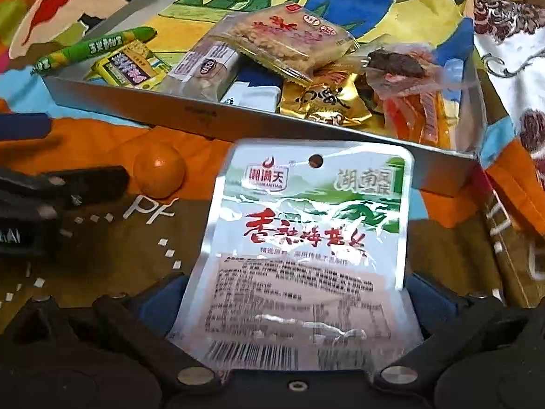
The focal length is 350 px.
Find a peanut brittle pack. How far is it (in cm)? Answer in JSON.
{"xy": [289, 35], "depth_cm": 24.4}
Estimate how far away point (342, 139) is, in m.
0.193
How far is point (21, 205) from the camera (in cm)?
9.2
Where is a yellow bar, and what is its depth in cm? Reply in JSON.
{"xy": [127, 69], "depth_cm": 26.2}
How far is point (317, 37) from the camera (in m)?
0.255
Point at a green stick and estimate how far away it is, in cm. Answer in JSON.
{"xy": [93, 49], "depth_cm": 25.9}
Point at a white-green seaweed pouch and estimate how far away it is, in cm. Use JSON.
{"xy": [307, 238], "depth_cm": 14.3}
